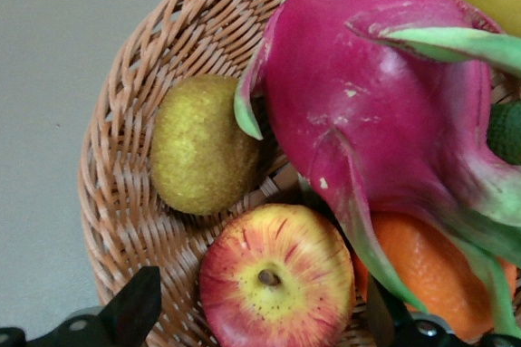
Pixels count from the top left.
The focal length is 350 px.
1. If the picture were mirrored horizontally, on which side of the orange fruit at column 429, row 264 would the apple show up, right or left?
right
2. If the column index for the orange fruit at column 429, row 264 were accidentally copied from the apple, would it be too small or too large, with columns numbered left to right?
too small
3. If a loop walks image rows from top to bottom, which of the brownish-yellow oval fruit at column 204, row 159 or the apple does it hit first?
the brownish-yellow oval fruit
